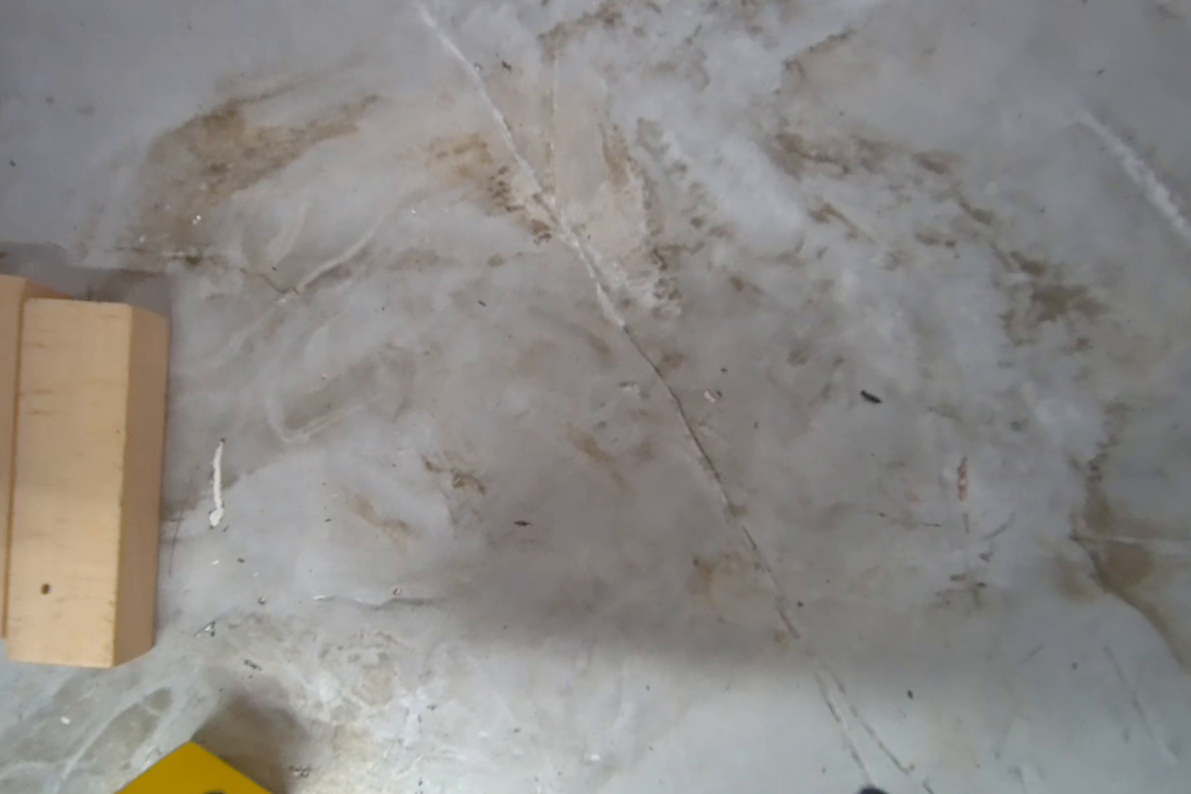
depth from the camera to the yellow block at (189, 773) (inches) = 6
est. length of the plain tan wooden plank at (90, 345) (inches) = 3
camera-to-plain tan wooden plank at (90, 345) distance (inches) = 5
